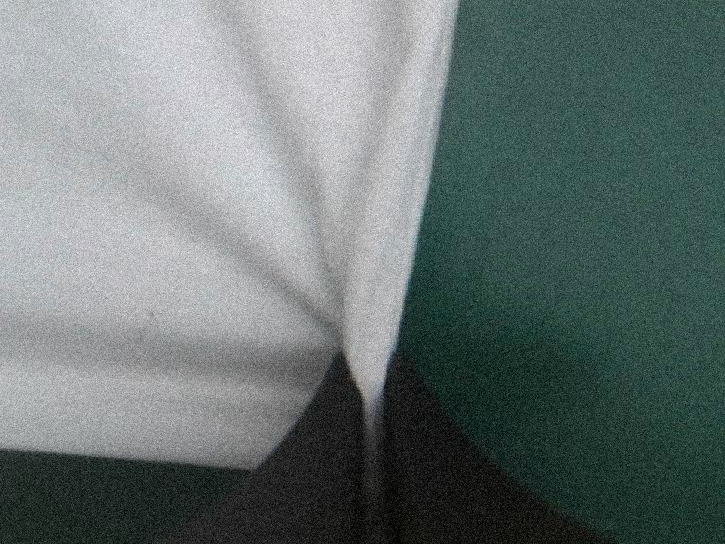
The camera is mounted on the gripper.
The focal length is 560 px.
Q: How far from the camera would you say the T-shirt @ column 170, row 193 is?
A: Roughly 0.139 m.
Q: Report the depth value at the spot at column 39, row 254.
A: About 0.140 m from the camera.
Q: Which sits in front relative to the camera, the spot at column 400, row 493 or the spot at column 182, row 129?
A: The spot at column 400, row 493.
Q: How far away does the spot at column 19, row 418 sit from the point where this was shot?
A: It's about 0.146 m away.
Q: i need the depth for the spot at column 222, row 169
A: That's 0.137 m.
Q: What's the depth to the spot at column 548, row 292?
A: About 0.143 m.
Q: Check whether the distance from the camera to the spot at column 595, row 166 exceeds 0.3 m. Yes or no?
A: no
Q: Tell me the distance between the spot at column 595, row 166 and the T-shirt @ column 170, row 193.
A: It comes to 0.106 m.
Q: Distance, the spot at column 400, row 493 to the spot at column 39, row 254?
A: It's about 0.114 m.
